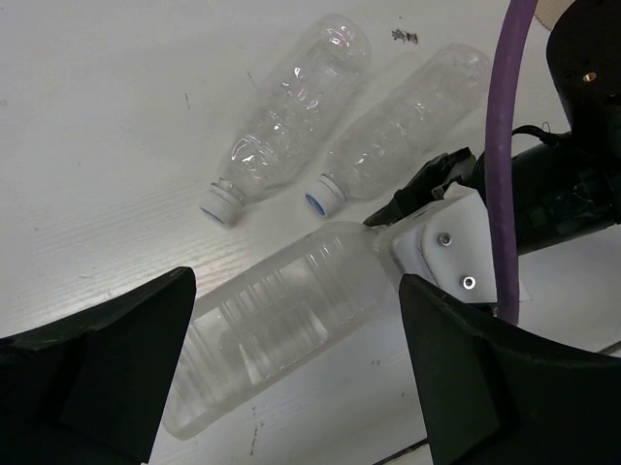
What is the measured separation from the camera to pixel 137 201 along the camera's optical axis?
1.093 ft

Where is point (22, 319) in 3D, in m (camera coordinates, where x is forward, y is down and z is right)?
(0.307, 0.068, -0.234)

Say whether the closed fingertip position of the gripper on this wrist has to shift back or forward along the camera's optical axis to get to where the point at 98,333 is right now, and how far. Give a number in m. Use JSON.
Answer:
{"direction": "back", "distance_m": 0.065}

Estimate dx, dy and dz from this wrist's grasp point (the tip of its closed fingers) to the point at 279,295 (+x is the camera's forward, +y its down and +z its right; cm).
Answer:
(19.5, 3.7, -2.2)

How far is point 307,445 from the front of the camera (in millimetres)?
334

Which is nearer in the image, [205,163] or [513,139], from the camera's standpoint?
[205,163]

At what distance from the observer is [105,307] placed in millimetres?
100

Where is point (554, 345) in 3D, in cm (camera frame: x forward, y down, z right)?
(7.7, 2.2, 5.0)

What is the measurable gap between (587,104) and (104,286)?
13.55 inches

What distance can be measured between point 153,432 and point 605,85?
195 mm

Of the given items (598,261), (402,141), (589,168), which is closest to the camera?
(589,168)

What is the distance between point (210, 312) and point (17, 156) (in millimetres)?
210

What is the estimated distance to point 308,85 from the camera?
1.229ft

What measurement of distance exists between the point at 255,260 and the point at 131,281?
0.107 meters

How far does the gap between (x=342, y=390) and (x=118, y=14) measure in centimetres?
40.5

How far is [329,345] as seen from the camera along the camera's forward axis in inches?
13.69

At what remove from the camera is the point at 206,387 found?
0.325 meters

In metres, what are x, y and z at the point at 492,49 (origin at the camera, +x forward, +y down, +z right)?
(0.420, -0.208, 0.203)

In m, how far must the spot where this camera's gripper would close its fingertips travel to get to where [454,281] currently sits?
0.065

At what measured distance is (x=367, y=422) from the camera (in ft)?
1.133

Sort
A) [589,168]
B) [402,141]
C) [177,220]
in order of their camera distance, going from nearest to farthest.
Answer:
[589,168], [177,220], [402,141]

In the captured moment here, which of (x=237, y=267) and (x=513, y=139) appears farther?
(x=513, y=139)

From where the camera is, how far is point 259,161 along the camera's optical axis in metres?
0.324

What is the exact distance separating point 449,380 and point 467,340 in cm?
1.6

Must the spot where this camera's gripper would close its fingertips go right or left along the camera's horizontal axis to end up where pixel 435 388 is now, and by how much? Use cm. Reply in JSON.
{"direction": "right", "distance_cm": 4.1}

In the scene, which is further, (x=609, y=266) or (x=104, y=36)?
(x=609, y=266)

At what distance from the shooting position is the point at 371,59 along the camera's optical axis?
0.391m
